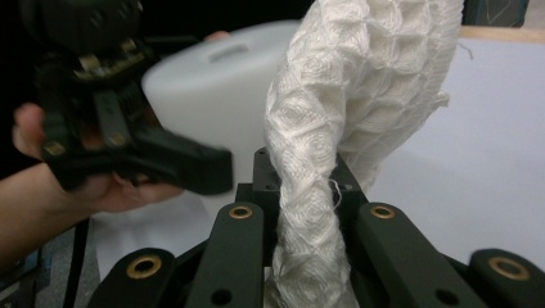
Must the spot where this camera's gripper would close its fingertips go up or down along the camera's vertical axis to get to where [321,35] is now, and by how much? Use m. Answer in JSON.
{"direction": "up", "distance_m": 0.039}

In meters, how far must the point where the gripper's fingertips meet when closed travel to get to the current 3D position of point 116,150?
0.074

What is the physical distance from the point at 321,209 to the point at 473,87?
0.304m

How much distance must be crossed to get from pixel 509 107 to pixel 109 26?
31.9 centimetres

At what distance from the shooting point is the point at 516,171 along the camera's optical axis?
0.659 ft

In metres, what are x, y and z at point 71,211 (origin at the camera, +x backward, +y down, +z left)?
(-0.221, 0.046, 0.160)

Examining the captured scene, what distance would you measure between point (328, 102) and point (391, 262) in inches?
1.68

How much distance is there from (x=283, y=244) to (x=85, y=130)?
0.139 m

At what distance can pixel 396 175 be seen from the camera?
22.9cm

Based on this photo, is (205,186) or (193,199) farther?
(193,199)

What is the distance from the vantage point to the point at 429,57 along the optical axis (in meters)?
0.088

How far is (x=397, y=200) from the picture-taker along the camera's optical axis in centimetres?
21.1

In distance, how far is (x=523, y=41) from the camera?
34.4cm

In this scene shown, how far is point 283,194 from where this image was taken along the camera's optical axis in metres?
0.074

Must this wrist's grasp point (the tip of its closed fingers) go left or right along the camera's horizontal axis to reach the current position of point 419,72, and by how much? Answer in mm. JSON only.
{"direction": "right", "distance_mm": 38}

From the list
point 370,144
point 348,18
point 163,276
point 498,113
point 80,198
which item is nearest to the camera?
point 163,276

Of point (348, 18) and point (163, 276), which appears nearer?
point (163, 276)

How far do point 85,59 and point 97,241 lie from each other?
0.198 meters

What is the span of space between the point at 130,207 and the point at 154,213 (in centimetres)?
6.0

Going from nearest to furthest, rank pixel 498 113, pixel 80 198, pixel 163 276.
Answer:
1. pixel 163 276
2. pixel 80 198
3. pixel 498 113

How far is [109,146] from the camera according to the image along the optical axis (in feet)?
0.375

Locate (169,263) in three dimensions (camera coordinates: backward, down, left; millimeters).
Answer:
(-57, 23, 21)

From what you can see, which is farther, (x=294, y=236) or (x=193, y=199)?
(x=193, y=199)

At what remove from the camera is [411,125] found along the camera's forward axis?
0.100 m

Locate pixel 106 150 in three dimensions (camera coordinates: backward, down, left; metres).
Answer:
(-0.118, -0.001, 0.071)

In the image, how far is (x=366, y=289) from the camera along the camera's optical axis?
6.7 centimetres

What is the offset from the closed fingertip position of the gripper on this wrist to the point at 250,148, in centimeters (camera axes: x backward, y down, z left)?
(-1.7, -0.9, 1.9)
